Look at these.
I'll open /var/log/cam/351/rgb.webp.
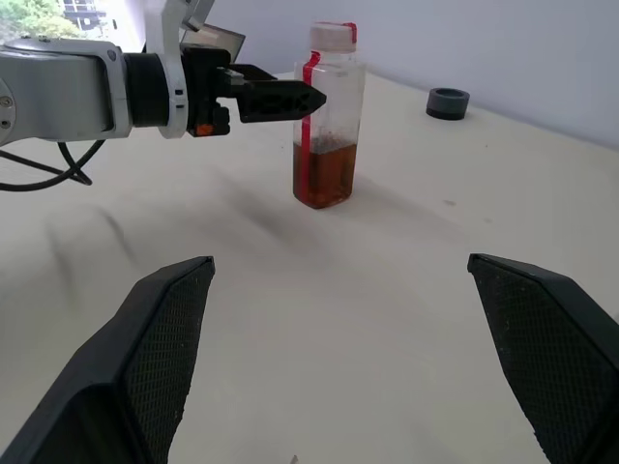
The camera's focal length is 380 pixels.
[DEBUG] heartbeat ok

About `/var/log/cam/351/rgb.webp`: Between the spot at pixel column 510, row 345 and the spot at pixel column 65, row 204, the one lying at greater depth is the spot at pixel column 65, row 204.
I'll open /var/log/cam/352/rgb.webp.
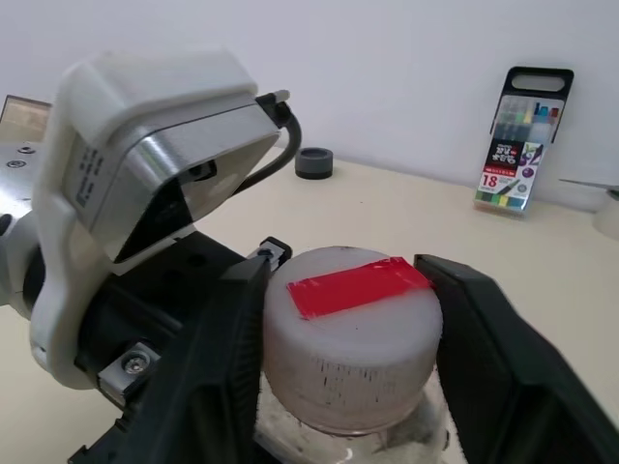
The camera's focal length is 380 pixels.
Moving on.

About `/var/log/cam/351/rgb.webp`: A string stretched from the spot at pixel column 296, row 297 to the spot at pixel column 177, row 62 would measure eighteen centimetres.
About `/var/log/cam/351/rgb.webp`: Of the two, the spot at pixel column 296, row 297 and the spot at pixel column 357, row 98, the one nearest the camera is the spot at pixel column 296, row 297.
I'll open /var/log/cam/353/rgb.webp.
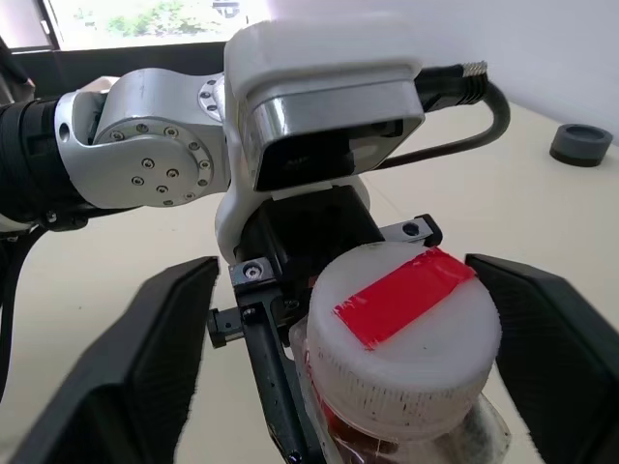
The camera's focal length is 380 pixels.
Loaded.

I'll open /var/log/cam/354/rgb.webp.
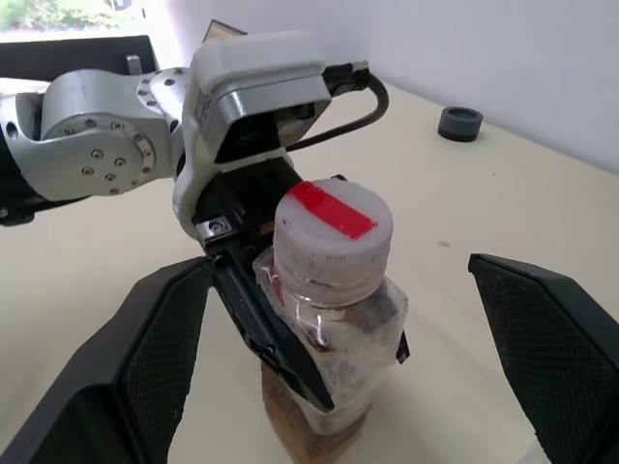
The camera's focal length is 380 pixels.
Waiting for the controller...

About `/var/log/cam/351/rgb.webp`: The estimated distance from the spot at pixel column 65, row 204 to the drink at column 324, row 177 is twenty-six centimetres.
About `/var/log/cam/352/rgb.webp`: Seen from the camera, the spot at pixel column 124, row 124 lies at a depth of seven centimetres.
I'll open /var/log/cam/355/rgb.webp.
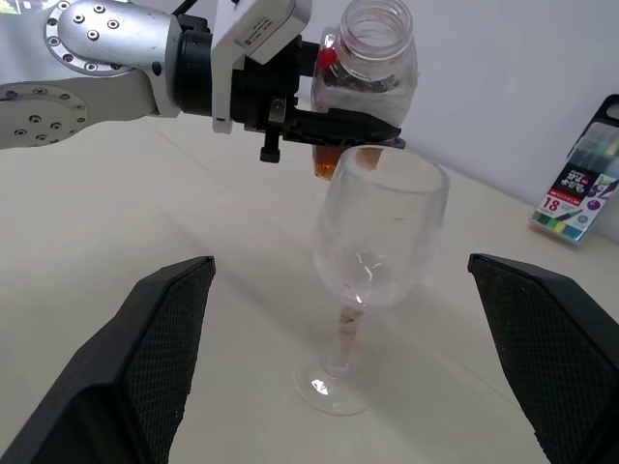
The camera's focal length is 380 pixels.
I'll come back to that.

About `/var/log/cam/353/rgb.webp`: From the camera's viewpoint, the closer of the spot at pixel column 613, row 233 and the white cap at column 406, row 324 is the white cap at column 406, row 324.
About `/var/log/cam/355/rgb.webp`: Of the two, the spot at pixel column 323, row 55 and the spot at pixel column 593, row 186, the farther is the spot at pixel column 593, row 186.
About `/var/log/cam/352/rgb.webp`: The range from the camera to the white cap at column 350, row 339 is seven centimetres.
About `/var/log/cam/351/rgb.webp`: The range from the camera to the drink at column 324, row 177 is thirty-five centimetres.
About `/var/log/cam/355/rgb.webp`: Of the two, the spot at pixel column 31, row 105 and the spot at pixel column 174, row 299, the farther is the spot at pixel column 31, row 105.
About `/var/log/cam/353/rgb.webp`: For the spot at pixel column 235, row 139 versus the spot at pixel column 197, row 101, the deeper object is the spot at pixel column 197, row 101.
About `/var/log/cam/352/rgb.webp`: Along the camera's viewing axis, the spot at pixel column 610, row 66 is forty-six centimetres out.
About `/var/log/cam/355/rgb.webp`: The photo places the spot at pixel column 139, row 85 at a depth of twenty-one centimetres.
